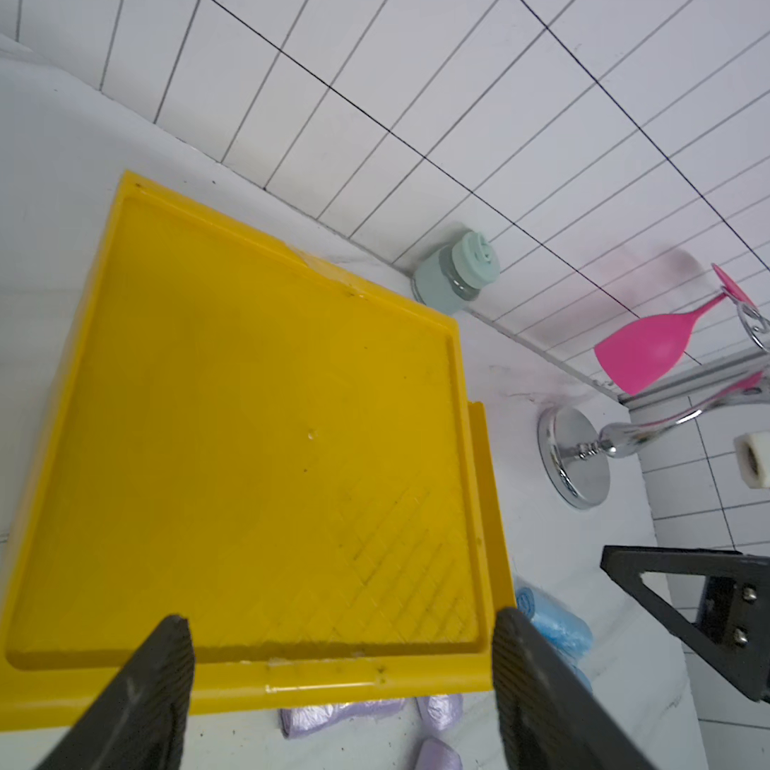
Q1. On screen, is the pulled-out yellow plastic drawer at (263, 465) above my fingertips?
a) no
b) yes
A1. b

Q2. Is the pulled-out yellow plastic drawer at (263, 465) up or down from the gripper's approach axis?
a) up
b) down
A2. b

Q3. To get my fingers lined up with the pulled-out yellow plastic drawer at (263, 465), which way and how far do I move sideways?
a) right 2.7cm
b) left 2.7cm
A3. b

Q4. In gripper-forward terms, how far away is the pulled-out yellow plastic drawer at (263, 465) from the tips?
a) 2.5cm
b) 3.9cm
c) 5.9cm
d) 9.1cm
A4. d

